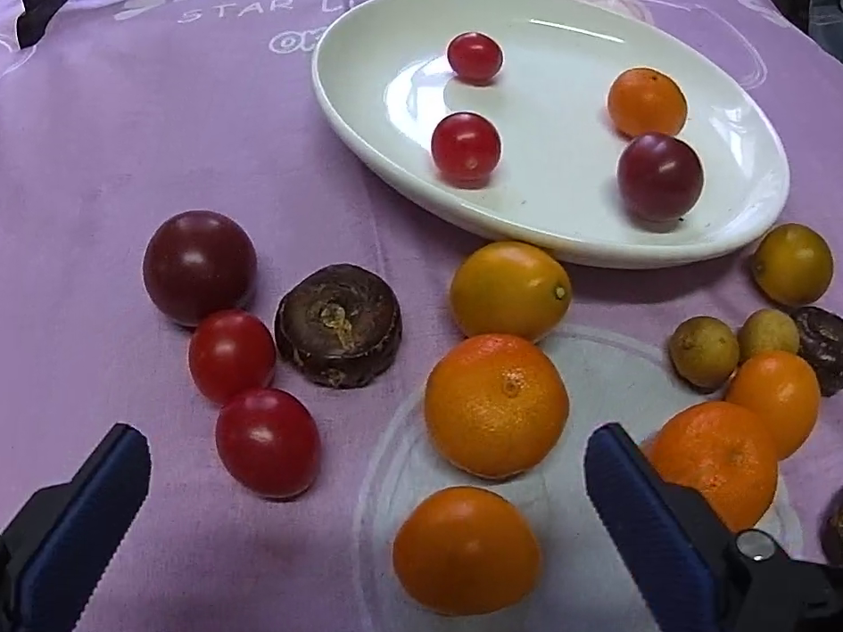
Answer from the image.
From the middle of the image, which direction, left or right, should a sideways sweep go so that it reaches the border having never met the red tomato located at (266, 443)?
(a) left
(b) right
b
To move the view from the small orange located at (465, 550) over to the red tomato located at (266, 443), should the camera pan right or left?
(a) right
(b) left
b
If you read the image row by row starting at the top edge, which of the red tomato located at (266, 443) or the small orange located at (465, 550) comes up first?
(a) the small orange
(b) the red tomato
b
